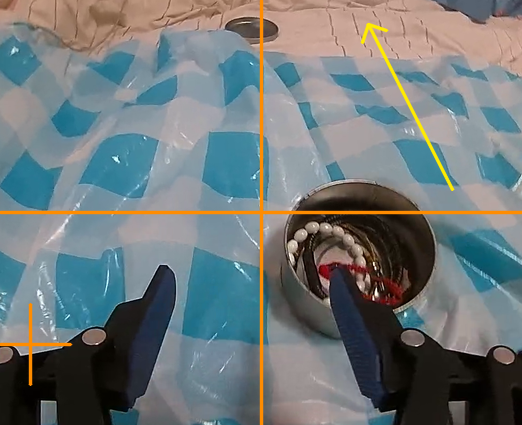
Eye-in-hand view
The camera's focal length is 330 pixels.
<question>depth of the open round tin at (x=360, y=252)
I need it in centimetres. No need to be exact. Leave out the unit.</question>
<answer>23</answer>
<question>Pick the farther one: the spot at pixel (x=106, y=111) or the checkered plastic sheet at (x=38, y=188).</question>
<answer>spot at pixel (x=106, y=111)</answer>
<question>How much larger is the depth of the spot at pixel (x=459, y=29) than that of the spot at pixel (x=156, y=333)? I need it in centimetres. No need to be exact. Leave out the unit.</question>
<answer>52</answer>
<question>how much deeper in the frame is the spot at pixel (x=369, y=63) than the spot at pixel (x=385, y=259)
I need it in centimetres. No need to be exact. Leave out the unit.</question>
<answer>25</answer>
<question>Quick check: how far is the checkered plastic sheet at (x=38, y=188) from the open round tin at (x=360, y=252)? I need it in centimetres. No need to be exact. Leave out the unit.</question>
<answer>29</answer>
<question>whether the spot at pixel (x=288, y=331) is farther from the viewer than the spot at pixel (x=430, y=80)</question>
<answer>No.</answer>
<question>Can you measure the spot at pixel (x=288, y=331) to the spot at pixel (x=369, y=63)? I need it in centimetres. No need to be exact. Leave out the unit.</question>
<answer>45</answer>
